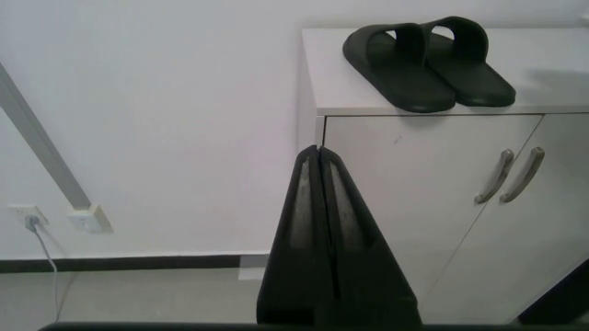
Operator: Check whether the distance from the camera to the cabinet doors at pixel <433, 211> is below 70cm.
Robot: yes
